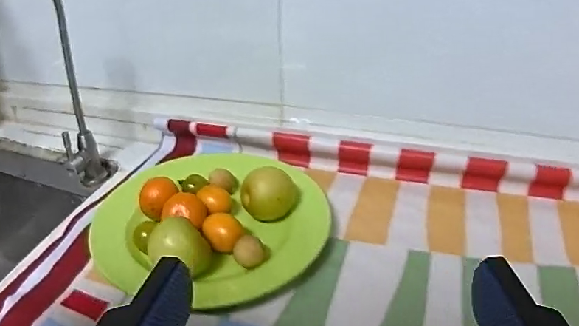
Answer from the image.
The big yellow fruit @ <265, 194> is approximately 50 mm in width.
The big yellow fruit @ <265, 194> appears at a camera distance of 391 mm.
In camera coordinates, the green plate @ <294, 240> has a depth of 376 mm.
